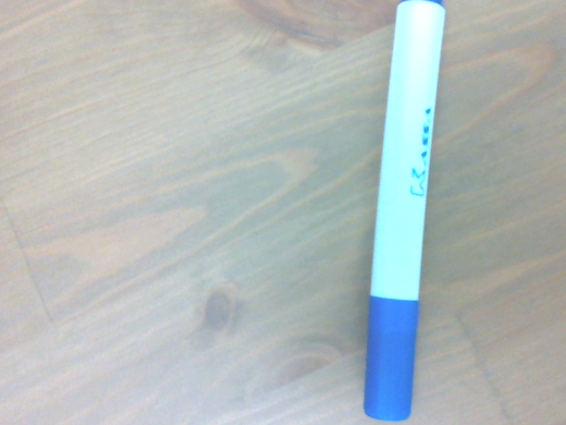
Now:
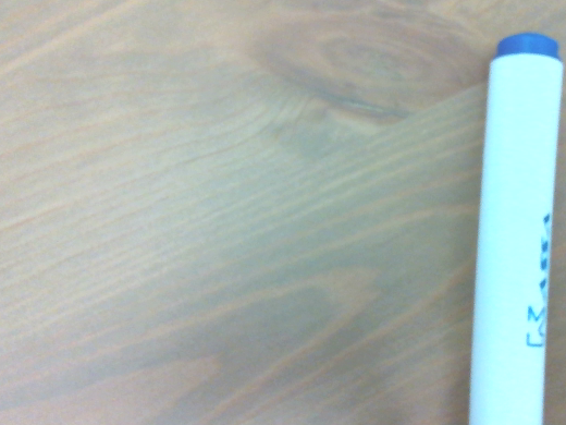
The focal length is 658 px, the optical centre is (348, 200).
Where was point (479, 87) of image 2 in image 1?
[392, 27]
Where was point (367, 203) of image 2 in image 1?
[312, 104]
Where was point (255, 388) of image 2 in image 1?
[230, 228]
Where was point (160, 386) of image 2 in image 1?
[166, 224]
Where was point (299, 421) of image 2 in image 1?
[260, 251]
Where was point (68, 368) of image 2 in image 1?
[103, 210]
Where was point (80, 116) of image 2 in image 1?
[115, 39]
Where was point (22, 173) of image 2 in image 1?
[75, 77]
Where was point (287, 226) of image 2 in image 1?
[256, 118]
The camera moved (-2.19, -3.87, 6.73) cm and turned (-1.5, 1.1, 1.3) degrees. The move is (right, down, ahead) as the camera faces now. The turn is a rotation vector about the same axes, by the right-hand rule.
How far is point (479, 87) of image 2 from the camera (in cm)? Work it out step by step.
Same point in image 1: (392, 27)
Lens distortion: small
With the camera's turn undone = (392, 27) rotated by (1.5, -1.1, -1.3) degrees = (375, 8)
Parallax in x = 375 - 479 = -104 px
Pixels from centre = 375 - 348 = 27 px
Depth = (focal length × move right - pixels from centre × move ahead) / parallax = (658 × (-2.19) - 27 × 6.73) / (-104) = (-1441.02 - 181.71) / (-104) = -1622.73 / (-104) = 15.6 cm
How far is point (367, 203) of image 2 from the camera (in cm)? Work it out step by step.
Same point in image 1: (312, 104)
Lens distortion: small
With the camera's turn undone = (312, 104) rotated by (1.5, -1.1, -1.3) degrees = (297, 87)
Parallax in y = 87 - 203 = -116 px
Pixels from centre = 87 - 200 = -113 px
Depth = (focal length × move down - pixels from centre × move ahead) / parallax = (658 × (-3.87) - (-113) × 6.73) / (-116) = (-2546.46 - (-760.49)) / (-116) = -1785.97 / (-116) = 15.4 cm
